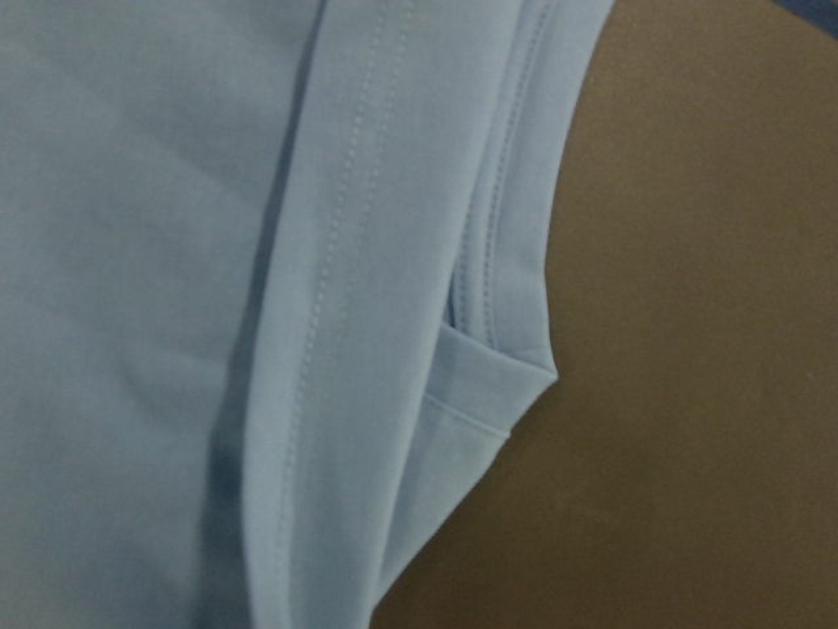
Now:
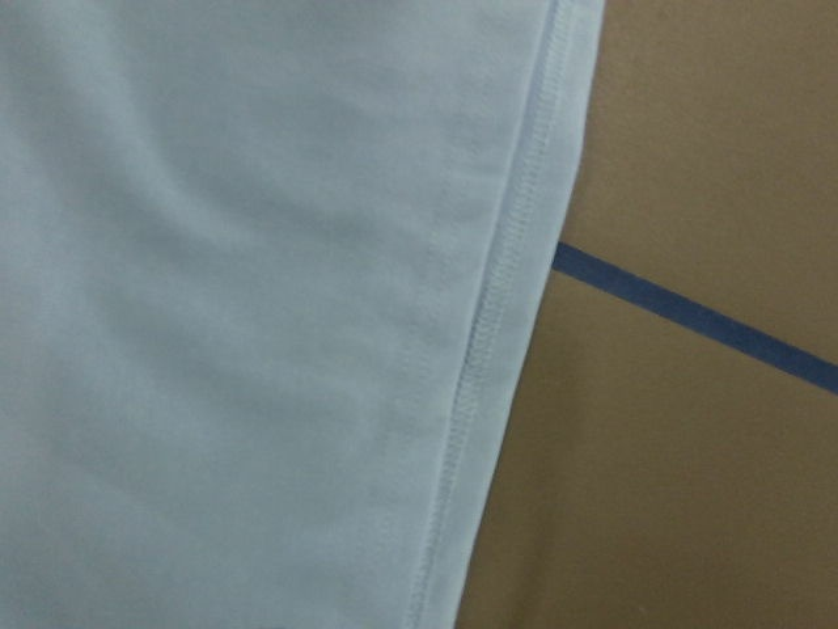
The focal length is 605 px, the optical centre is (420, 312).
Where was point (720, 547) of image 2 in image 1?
out of view
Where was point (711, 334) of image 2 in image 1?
out of view
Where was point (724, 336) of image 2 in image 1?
out of view
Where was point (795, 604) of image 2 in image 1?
out of view
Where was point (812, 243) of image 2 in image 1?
out of view
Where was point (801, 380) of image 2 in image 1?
out of view
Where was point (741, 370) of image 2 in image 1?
out of view
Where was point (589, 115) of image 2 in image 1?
out of view
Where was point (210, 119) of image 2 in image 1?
out of view
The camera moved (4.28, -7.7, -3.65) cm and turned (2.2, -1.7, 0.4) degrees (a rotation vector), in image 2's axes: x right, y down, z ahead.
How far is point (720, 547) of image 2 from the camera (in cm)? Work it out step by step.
In image 1: out of view, so can't triangulate
Depth ≈ 21.3 cm
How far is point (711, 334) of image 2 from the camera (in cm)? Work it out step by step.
In image 1: out of view, so can't triangulate
Depth ≈ 21.7 cm
